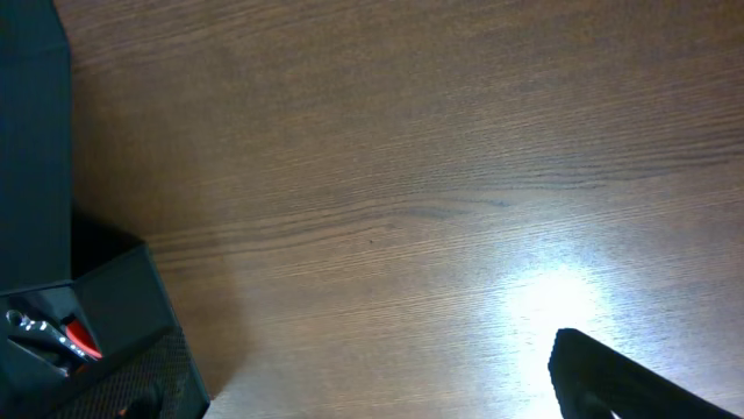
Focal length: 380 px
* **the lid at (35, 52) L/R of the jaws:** left
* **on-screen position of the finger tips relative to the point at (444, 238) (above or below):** below
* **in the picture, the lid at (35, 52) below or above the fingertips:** above
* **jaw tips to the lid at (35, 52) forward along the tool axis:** 24 centimeters
